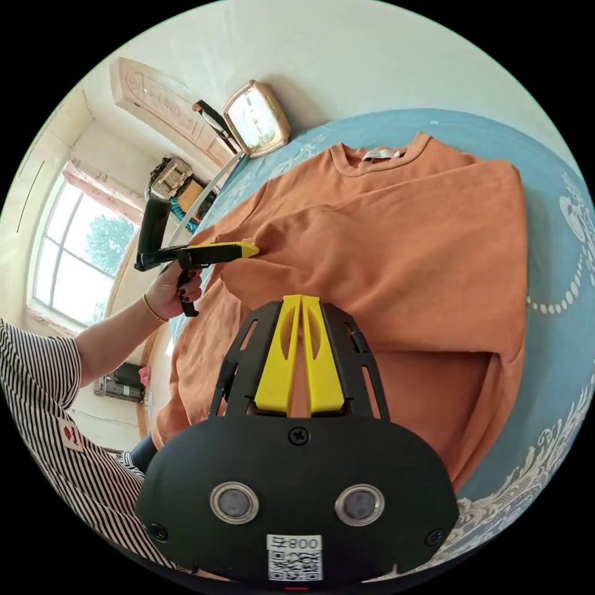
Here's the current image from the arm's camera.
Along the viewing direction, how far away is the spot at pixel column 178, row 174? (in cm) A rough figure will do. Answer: 170 centimetres
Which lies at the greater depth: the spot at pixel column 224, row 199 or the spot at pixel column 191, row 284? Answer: The spot at pixel column 224, row 199
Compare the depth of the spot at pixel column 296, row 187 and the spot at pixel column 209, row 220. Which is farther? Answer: The spot at pixel column 209, row 220
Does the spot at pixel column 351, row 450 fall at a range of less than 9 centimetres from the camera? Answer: Yep
